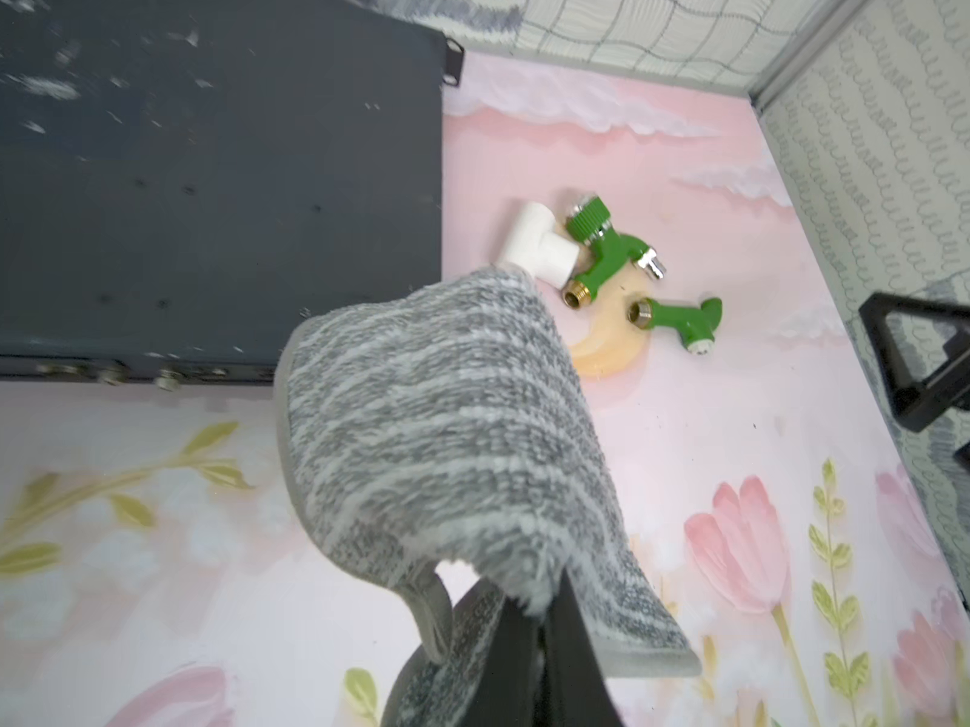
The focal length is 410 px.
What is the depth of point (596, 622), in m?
0.08
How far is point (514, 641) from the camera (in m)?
0.07
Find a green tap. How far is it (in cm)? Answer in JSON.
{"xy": [618, 248], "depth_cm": 36.0}
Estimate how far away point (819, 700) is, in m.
0.31
